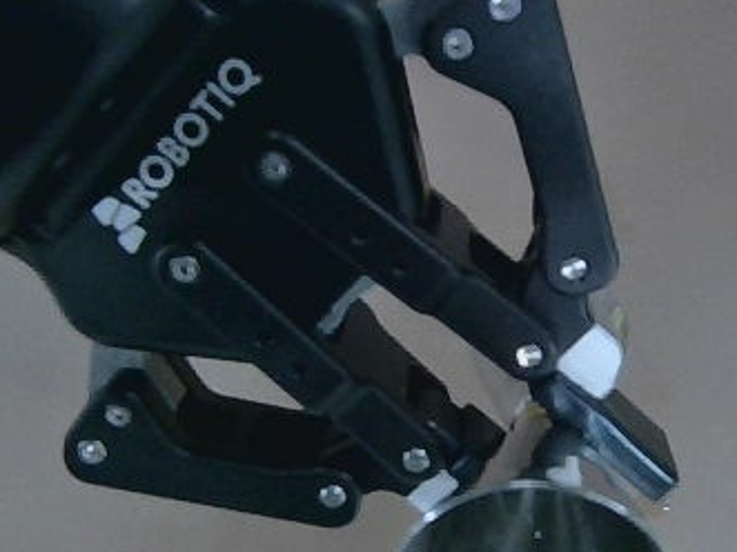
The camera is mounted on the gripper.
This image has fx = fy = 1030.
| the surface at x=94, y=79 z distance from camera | 176 millimetres |
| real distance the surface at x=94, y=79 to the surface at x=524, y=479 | 98 millimetres |
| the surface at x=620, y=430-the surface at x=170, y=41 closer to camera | The surface at x=170, y=41 |
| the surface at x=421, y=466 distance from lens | 208 millimetres |
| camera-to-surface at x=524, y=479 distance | 179 millimetres |
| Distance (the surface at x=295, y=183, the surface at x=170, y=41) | 32 millimetres |
